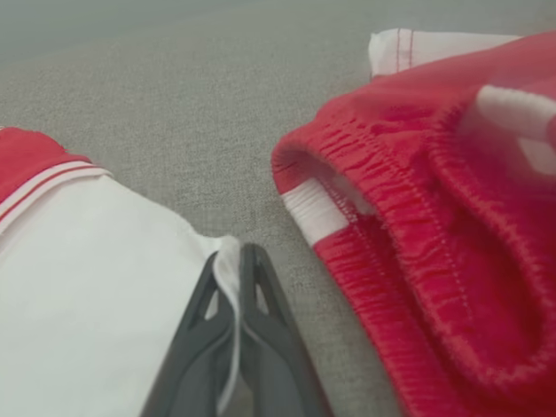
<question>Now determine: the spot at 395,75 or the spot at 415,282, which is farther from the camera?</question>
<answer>the spot at 395,75</answer>
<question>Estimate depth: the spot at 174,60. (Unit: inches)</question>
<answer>approximately 9 inches</answer>
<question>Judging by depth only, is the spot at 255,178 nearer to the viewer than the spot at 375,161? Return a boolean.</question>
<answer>false</answer>
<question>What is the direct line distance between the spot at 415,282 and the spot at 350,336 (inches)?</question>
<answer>approximately 1 inch</answer>
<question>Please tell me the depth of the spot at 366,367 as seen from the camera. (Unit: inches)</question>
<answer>approximately 5 inches</answer>
